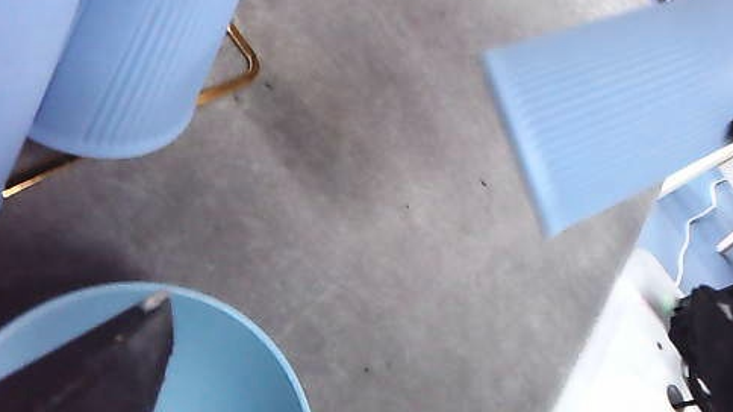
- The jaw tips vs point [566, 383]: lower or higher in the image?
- higher
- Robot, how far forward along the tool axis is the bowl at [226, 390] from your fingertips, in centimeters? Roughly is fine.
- 10 cm
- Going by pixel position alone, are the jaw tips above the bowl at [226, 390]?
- yes
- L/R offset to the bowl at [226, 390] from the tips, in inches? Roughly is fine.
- 3 in left
